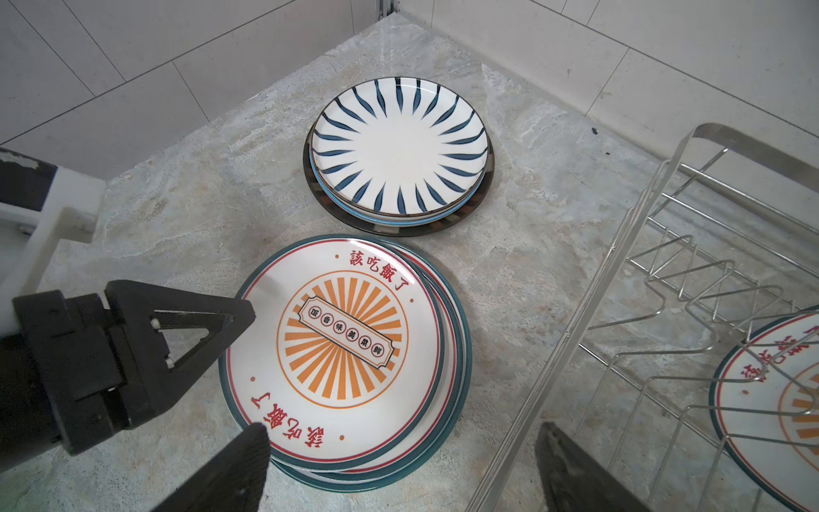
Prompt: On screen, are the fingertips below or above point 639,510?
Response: Above

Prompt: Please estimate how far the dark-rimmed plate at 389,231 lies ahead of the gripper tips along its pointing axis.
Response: Around 9 in

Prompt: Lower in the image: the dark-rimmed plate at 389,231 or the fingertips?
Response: The fingertips

